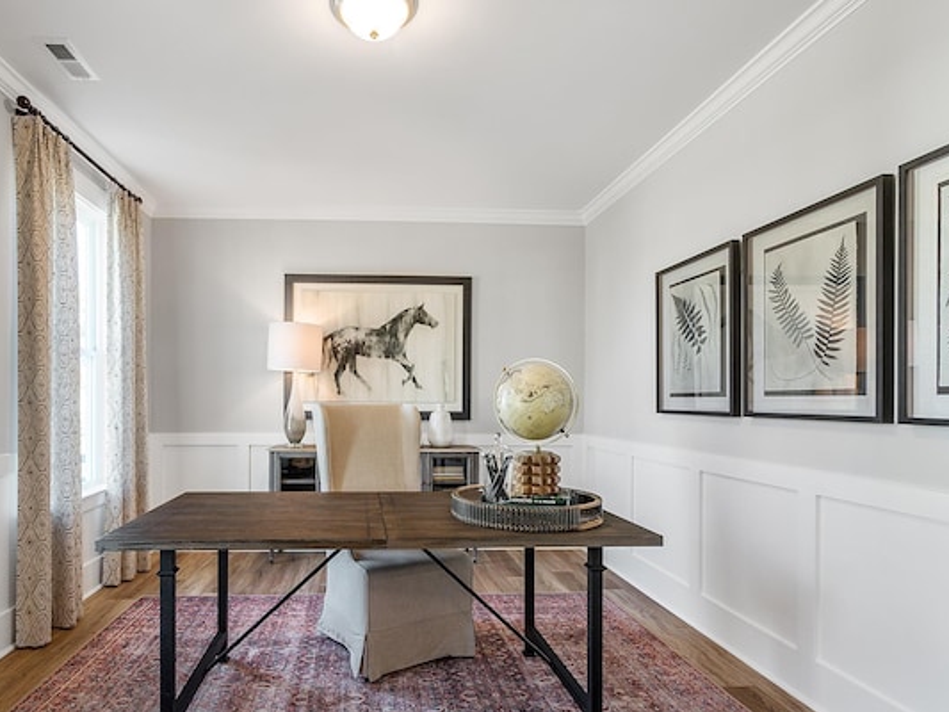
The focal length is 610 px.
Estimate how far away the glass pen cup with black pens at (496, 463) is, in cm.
210.4
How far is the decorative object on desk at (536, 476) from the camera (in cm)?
202.1
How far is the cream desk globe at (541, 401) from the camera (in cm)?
196.5
